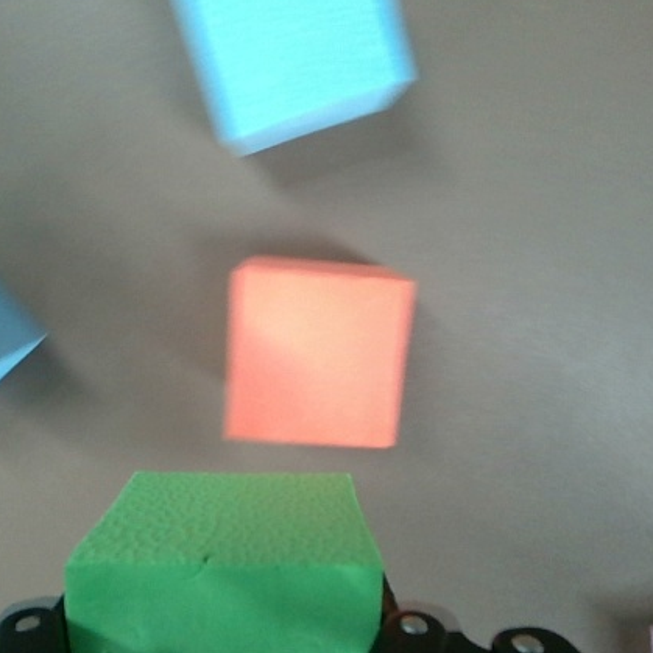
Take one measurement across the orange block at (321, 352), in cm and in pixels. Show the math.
Real size ≈ 6.3 cm
Edge pixels: (228, 347), (405, 358)
Apparent size = √((405 - 228)² + (358 - 347)²) = 177 px
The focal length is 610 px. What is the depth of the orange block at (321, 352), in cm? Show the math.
Distance from the camera = focal length × real size / apparent size = 610 × 6.3 / 177 = 21.7 cm
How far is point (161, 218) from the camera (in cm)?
26.1
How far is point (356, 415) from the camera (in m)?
0.218
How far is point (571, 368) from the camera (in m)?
0.271
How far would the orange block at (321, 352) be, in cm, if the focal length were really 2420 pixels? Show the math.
Distance from the camera = focal length × real size / apparent size = 2420 × 6.3 / 177 = 86.1 cm
